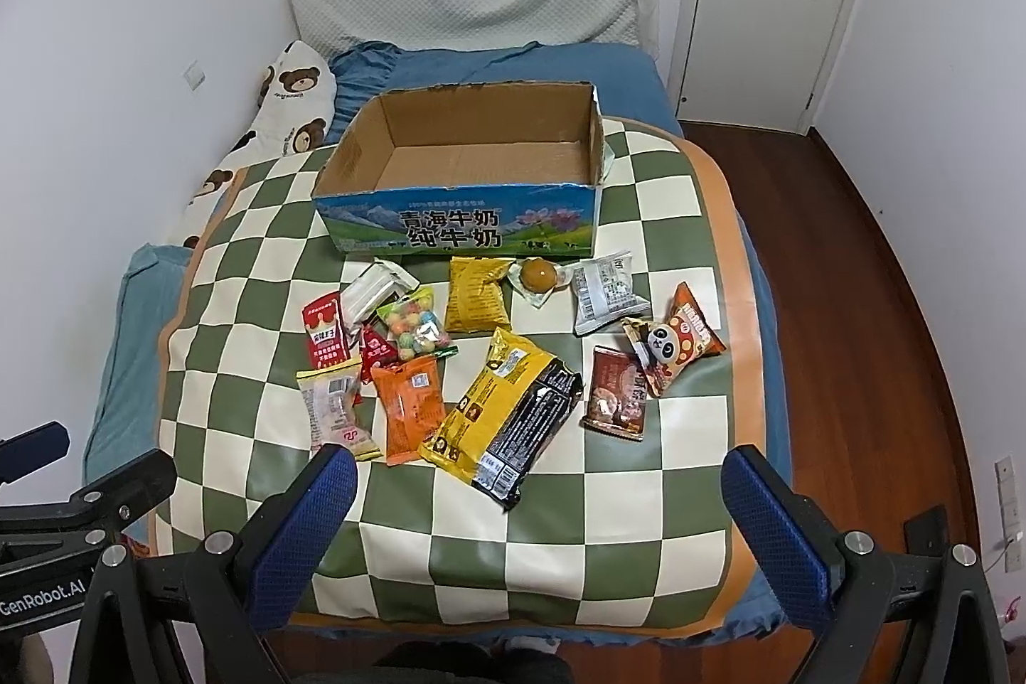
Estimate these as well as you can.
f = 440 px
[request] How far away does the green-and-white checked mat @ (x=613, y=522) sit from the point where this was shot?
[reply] 43.3 centimeters
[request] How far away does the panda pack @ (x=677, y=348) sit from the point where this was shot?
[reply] 49.6 centimeters
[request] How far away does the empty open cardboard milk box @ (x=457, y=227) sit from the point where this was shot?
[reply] 51.6 centimeters
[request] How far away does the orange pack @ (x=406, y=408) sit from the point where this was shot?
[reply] 49.3 centimeters
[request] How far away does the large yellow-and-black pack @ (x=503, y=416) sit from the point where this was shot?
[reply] 47.8 centimeters
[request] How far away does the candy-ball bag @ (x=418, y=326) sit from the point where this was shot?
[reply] 53.1 centimeters
